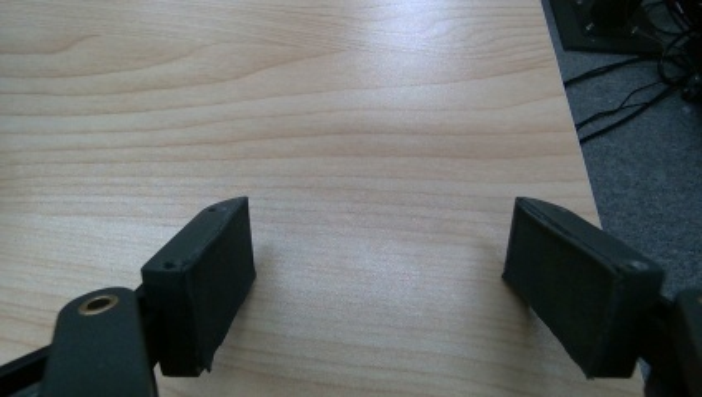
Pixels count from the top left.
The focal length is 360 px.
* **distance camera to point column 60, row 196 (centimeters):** 11.7
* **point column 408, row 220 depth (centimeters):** 11.3
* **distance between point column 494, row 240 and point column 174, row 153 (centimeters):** 11.0
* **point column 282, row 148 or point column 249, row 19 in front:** point column 282, row 148
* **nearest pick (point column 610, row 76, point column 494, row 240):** point column 494, row 240
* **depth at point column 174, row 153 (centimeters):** 12.5
